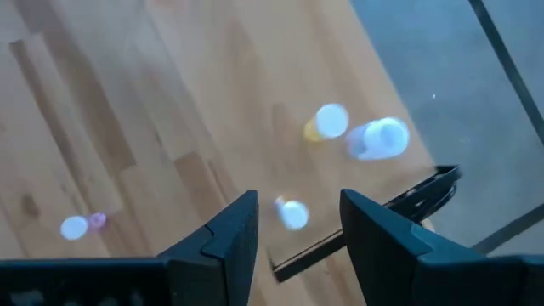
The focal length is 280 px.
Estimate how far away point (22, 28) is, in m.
0.387
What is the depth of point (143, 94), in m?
0.403
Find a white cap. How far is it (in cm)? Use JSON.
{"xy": [74, 226], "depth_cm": 32.2}
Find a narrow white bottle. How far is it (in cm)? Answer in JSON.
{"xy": [378, 139], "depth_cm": 22.6}
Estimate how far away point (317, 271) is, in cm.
42.1
